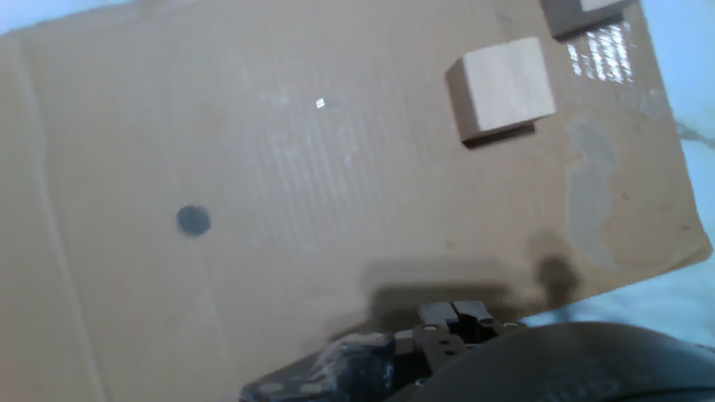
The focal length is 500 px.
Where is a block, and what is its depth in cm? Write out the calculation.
Location: (497, 77)
Edges: (452, 100), (547, 76)
Span in the image = √((547 − 452)² + (100 − 76)²) = 98 px
True span ≈ 6.3 cm
Distance = focal length × true span / span in the image = 500 × 6.3 / 98 = 32.1 cm
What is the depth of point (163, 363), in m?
0.345
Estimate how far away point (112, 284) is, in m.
0.344
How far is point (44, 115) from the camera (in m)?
0.345
